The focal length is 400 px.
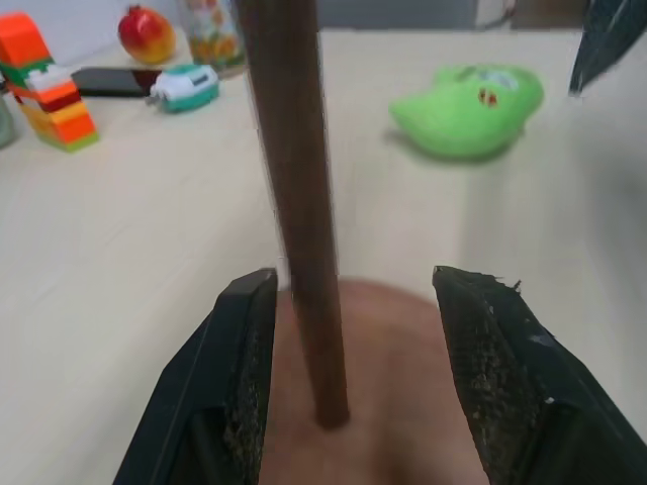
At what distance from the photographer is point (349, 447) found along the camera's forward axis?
5.33 inches

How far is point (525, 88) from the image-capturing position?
26.6cm

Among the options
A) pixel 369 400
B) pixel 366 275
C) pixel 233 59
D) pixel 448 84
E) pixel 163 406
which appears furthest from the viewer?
pixel 233 59

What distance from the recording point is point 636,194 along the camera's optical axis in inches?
9.46

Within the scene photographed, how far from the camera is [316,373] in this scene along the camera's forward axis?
120mm

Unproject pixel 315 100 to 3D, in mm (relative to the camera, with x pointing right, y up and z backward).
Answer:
(-1, 24, -66)

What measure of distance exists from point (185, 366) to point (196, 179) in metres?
0.262

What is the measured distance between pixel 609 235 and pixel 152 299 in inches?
9.93

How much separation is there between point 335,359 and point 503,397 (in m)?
0.055

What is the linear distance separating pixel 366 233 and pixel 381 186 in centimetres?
5.1

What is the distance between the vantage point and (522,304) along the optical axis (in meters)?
0.074

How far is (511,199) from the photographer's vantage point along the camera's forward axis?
25.0 cm

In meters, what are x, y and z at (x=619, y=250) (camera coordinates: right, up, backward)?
(0.156, -0.003, -0.208)

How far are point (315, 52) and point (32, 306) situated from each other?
23.6 centimetres

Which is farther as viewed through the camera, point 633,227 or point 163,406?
point 633,227

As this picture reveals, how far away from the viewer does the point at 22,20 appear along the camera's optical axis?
320mm

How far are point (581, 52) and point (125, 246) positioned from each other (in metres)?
0.252

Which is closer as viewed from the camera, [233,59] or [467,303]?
[467,303]

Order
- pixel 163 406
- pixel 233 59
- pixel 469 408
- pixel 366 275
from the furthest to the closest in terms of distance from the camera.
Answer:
pixel 233 59 → pixel 366 275 → pixel 469 408 → pixel 163 406

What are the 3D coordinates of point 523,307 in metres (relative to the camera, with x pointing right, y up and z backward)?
(0.037, -0.012, -0.073)

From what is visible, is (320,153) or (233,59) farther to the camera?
(233,59)

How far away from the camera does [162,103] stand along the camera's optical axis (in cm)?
40.2

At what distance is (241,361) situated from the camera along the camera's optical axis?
66mm
